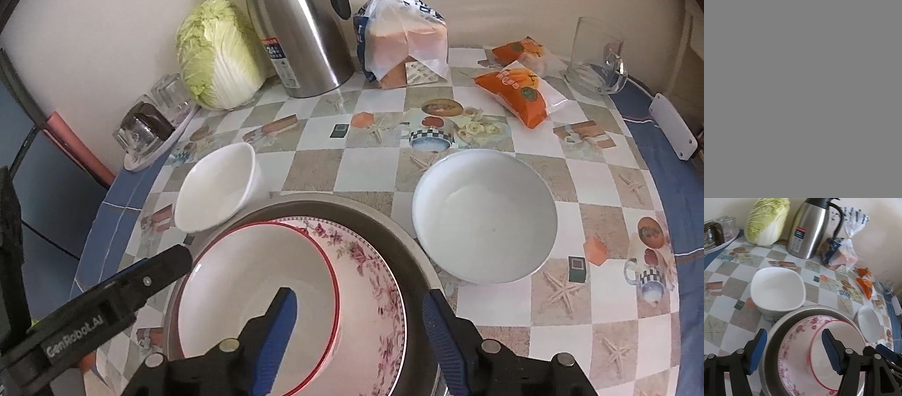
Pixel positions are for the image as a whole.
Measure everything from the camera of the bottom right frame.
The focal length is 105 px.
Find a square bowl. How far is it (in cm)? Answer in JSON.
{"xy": [777, 293], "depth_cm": 26.9}
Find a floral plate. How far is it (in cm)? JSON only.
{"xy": [794, 357], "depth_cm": 17.8}
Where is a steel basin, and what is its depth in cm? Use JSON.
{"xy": [770, 340], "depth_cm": 15.4}
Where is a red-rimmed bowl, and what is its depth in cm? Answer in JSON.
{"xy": [822, 360], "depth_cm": 18.8}
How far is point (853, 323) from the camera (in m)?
0.217
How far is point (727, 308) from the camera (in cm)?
21.7
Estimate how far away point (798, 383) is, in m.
0.143
